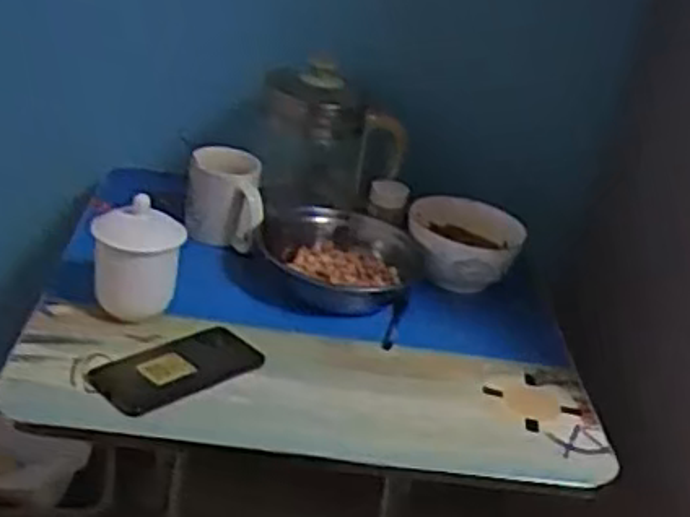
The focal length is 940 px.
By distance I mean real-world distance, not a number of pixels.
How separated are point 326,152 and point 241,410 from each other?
40.2cm

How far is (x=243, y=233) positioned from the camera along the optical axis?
3.696 ft

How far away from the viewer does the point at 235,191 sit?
1.087m

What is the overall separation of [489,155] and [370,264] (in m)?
0.189

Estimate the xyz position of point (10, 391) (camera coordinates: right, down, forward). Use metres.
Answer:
(-0.288, 0.114, 0.829)

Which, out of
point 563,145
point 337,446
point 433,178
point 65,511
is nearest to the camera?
point 337,446

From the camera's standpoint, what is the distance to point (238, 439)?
83.2 cm

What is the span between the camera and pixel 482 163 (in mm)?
1113

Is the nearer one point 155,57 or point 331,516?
point 155,57

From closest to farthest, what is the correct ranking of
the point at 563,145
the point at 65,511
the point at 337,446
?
1. the point at 337,446
2. the point at 563,145
3. the point at 65,511

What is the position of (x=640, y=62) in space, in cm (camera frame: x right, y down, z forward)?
(28.4, -18.9, 89.7)

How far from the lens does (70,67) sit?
1.120m

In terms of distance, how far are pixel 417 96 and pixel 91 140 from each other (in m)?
0.415

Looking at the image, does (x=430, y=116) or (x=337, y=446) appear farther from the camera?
(x=430, y=116)

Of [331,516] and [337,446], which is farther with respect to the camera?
[331,516]

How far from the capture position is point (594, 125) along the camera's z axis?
99.2 centimetres

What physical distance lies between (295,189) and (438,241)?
0.242m

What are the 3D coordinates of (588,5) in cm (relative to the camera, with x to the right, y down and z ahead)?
(20.6, -21.5, 79.2)

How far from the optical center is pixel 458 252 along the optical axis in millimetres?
1073

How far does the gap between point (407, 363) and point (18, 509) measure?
0.619 meters

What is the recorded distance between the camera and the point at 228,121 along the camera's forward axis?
3.842ft

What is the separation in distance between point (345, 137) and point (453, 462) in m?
0.446

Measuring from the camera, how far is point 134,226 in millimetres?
919
